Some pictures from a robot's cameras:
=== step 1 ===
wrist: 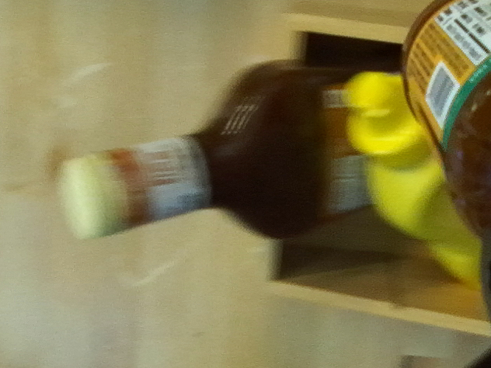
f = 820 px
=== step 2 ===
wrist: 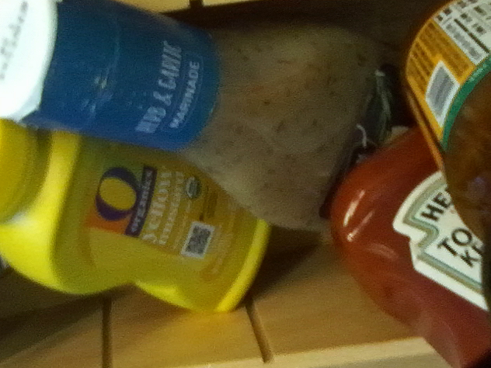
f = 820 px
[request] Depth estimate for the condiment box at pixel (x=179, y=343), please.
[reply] Approximately 32.8 centimetres.
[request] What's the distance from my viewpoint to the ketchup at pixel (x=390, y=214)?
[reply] Approximately 28.4 centimetres.
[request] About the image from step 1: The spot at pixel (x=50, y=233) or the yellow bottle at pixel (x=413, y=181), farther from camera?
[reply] The spot at pixel (x=50, y=233).
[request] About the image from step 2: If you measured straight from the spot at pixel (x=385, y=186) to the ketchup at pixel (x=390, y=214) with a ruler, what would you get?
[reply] Approximately 1.1 centimetres.
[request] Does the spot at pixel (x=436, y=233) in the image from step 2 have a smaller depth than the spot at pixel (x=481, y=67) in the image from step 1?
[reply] No.
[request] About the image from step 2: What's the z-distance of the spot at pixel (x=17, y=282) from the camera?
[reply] Approximately 37.4 centimetres.
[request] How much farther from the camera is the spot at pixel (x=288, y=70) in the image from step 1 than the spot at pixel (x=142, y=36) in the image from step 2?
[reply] 13.0 centimetres.
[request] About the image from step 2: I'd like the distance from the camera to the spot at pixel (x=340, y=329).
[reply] Approximately 31.6 centimetres.
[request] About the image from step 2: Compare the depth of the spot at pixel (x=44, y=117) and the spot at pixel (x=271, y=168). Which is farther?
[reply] The spot at pixel (x=271, y=168).
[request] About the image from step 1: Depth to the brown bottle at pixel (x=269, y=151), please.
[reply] Approximately 36.4 centimetres.
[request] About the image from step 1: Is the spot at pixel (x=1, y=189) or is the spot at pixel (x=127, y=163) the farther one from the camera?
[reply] The spot at pixel (x=1, y=189).
